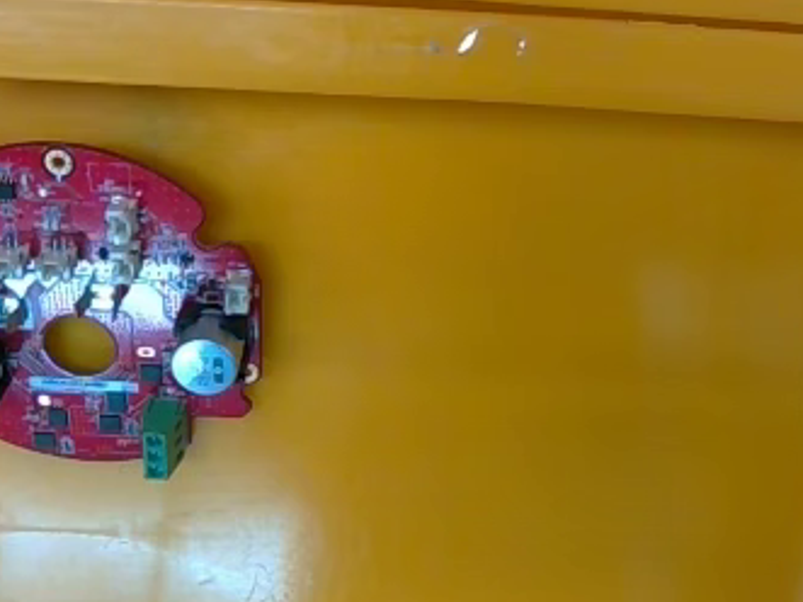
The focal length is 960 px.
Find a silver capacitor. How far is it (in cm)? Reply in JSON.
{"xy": [204, 358], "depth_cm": 22.2}
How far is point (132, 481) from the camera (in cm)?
26.3
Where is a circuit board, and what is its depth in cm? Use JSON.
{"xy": [3, 251], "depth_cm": 22.5}
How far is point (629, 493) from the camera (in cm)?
27.0
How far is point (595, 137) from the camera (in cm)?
23.1
